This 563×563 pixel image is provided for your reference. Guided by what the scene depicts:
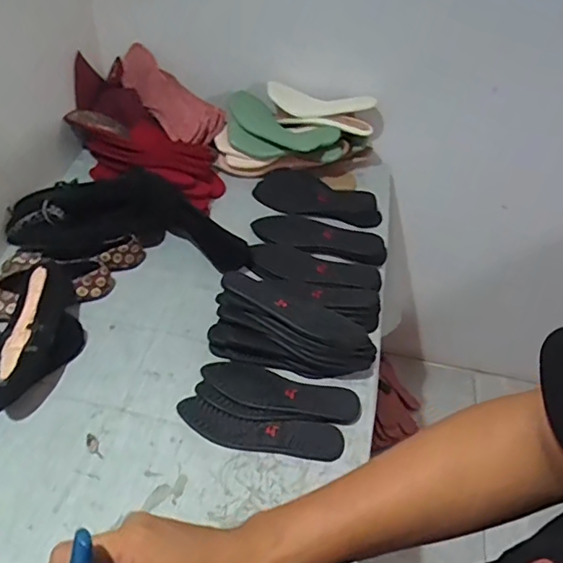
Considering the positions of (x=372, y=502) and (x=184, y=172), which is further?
(x=184, y=172)

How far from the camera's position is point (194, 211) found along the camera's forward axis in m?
0.98

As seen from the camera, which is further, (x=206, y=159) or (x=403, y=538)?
(x=206, y=159)

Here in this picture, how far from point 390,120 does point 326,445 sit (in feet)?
2.23

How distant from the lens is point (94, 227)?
956 mm

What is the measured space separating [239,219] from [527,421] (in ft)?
2.42

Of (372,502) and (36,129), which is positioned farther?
(36,129)

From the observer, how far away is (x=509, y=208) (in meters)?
1.27

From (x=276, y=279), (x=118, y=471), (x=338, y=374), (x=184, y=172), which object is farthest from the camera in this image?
(x=184, y=172)

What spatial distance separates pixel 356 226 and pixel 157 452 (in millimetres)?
578

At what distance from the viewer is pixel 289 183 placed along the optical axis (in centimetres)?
108.9

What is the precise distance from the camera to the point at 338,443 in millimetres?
768

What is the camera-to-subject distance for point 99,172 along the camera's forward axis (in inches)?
41.12

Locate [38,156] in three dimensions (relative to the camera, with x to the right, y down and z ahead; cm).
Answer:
(-48.1, -24.8, 107.0)

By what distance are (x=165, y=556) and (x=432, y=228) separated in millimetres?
1293

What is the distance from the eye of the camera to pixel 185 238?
1.00 m

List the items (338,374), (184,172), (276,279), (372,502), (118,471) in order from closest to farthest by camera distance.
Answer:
(372,502)
(118,471)
(338,374)
(276,279)
(184,172)

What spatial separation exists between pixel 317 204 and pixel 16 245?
22.01 inches

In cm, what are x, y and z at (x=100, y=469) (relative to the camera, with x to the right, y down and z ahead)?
(-24.4, 25.4, 73.0)

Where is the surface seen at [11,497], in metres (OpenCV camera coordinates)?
(-0.349, 0.280, 0.700)

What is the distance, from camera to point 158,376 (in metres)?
0.83

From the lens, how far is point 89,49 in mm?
1100

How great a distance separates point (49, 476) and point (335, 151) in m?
0.75
